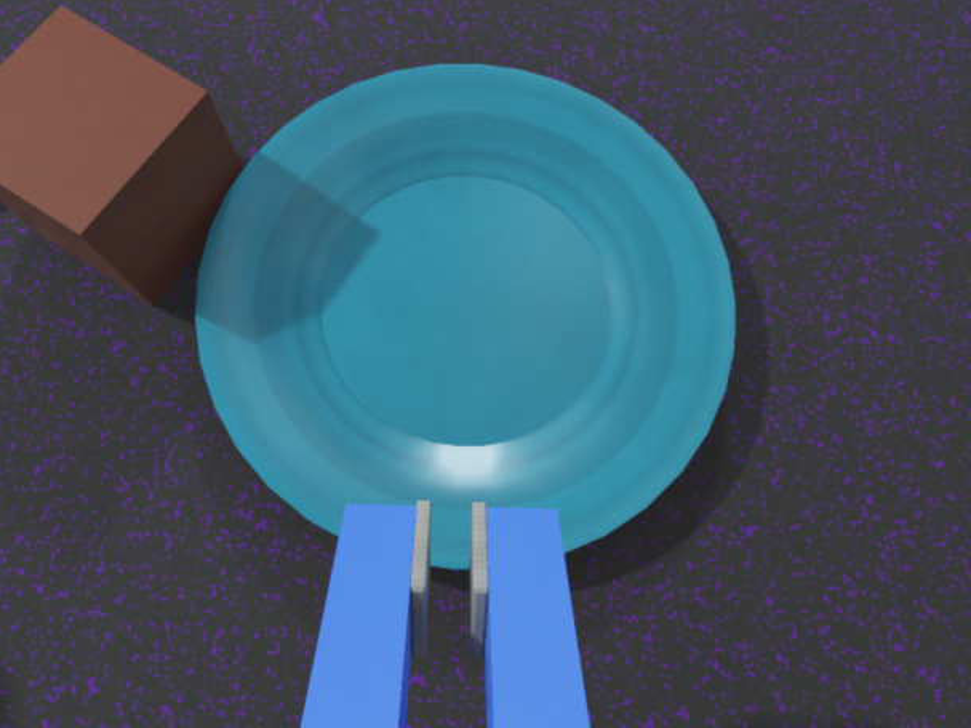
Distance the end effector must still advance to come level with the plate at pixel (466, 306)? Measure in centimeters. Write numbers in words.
Thirteen centimetres

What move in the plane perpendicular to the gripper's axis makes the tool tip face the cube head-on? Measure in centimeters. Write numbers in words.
Ten centimetres left, then four centimetres up

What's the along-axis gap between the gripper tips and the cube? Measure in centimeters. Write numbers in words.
Eleven centimetres

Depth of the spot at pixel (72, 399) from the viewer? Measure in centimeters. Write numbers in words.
Twenty-five centimetres

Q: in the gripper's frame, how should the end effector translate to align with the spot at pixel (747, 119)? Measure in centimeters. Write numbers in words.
Eleven centimetres right, then three centimetres up

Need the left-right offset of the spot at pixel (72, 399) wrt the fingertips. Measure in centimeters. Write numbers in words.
Thirteen centimetres left

